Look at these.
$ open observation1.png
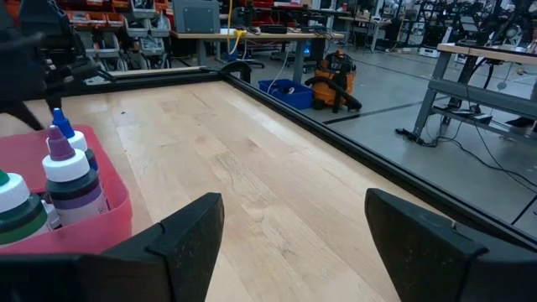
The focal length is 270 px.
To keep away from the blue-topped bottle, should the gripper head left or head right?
right
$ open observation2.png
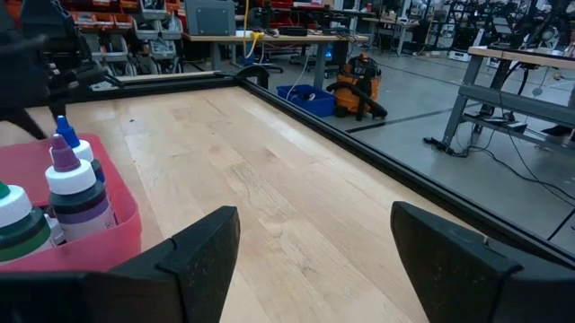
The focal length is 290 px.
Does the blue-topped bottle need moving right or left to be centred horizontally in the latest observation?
right
